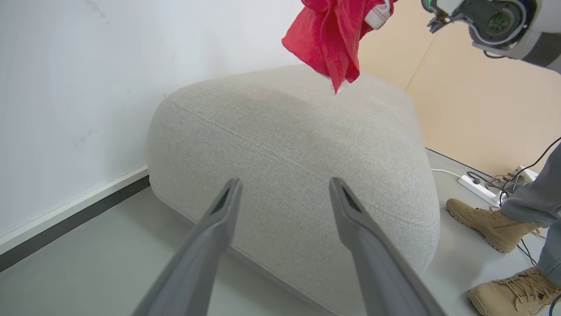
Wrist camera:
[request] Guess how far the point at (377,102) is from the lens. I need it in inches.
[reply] 22.7 inches
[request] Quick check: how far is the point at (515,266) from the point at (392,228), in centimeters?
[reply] 90.5 centimeters
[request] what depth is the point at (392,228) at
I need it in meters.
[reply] 0.295 meters
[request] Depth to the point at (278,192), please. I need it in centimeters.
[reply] 32.2 centimeters
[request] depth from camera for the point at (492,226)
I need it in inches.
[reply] 31.2 inches
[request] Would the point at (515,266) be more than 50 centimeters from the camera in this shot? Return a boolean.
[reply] true
